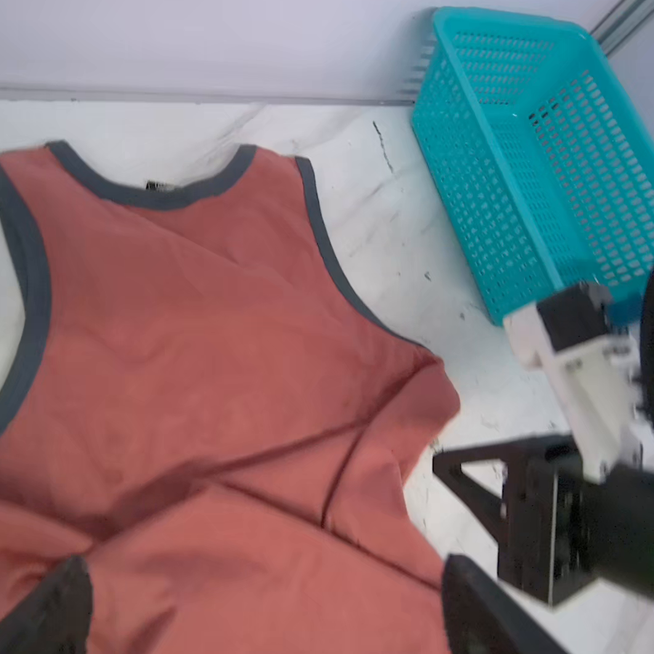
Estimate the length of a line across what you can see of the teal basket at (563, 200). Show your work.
Physical span ~ 26.4 cm
Edge pixels: (444, 202), (641, 123)
Apparent span = sqrt((641 - 444)**2 + (202 - 123)**2) = 212 px
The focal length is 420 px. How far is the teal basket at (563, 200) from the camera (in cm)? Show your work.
Depth = focal length * physical span / apparent span = 420 * 26.4 / 212 = 52.3 cm
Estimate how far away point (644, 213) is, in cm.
50.3
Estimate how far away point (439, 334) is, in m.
0.440
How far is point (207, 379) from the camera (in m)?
0.349
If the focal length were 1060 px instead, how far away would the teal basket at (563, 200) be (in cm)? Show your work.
Depth = focal length * physical span / apparent span = 1060 * 26.4 / 212 = 132.0 cm
